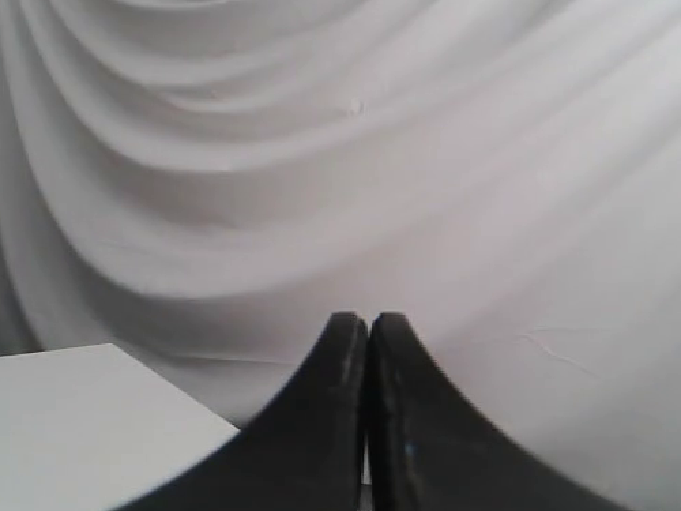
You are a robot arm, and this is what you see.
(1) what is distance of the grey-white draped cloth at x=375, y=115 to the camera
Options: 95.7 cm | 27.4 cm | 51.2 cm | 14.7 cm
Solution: 95.7 cm
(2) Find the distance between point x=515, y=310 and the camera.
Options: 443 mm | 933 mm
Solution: 933 mm
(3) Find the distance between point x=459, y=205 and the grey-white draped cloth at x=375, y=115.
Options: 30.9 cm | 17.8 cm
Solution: 17.8 cm
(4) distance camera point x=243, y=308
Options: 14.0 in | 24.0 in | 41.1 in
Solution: 41.1 in
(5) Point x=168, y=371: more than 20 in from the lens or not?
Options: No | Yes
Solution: Yes
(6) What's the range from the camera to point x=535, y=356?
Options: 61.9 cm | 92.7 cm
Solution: 92.7 cm
